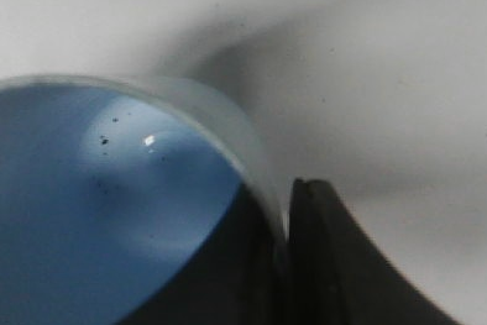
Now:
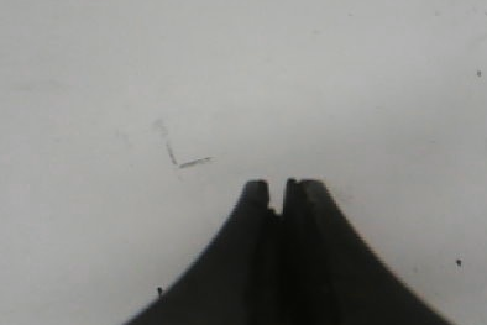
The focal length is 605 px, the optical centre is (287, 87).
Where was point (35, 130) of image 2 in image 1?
out of view
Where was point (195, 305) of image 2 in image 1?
on the gripper
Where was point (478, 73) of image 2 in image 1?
out of view
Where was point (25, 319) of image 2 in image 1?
out of view
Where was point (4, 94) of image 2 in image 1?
out of view
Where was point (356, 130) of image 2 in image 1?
[365, 115]
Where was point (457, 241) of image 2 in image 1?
out of view
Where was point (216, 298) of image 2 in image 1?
on the gripper
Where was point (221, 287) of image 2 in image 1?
on the gripper
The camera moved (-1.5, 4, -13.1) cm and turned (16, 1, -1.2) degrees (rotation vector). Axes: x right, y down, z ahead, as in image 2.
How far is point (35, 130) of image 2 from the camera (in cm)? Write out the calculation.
Same point in image 1: out of view, so can't triangulate
Depth ≈ 31.9 cm
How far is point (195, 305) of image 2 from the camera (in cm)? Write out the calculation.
Same point in image 1: it moves with the camera, so can't triangulate
Depth ≈ 7.5 cm
